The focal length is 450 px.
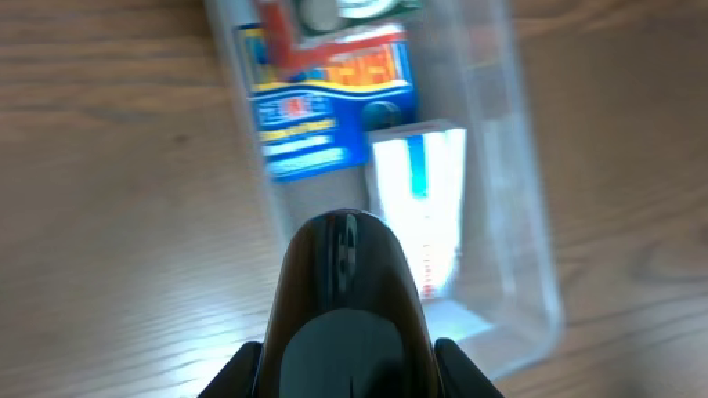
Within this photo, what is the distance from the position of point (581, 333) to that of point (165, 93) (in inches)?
14.18

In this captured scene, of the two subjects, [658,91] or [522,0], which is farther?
[658,91]

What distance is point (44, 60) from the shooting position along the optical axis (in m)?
0.25

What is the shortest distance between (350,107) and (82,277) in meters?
0.19

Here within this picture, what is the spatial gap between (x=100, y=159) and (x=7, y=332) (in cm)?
11.4

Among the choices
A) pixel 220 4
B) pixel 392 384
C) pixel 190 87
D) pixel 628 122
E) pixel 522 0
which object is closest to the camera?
pixel 392 384

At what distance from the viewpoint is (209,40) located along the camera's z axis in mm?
271

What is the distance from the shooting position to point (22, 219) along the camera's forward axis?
9.78 inches

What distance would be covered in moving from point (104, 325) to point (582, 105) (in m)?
0.37

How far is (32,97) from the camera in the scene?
24.6 centimetres

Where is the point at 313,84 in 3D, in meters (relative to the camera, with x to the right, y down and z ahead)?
(-0.024, -0.065, 0.259)

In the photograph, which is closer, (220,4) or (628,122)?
(220,4)

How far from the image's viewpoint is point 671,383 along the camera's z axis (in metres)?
0.40

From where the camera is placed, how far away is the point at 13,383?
0.828 feet

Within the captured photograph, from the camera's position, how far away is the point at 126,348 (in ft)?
0.88

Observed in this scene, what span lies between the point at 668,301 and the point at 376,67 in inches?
13.05

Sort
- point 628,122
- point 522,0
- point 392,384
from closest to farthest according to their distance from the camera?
point 392,384, point 522,0, point 628,122

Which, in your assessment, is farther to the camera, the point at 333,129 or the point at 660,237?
the point at 660,237

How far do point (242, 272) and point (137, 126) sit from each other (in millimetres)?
110

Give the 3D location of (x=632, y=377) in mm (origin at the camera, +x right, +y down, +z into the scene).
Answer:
(239, 154, 388)

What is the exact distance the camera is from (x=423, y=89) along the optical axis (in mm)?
292

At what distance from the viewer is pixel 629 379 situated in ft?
1.27

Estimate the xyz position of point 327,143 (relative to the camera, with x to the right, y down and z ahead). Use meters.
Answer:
(-0.016, -0.033, 0.264)
